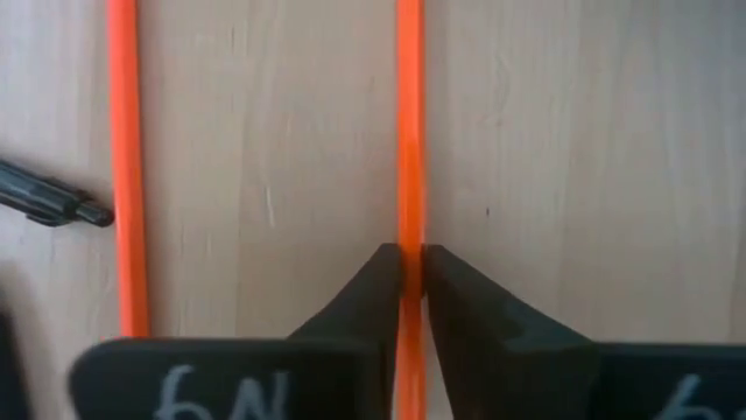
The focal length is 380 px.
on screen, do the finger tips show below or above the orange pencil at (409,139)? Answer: below
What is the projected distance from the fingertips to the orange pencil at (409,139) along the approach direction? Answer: 0.6 cm
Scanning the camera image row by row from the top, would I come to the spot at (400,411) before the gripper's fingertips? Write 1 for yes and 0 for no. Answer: 0
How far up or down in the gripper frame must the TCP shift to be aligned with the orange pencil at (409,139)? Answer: up by 3.7 cm
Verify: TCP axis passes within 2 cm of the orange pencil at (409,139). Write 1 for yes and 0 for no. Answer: 0
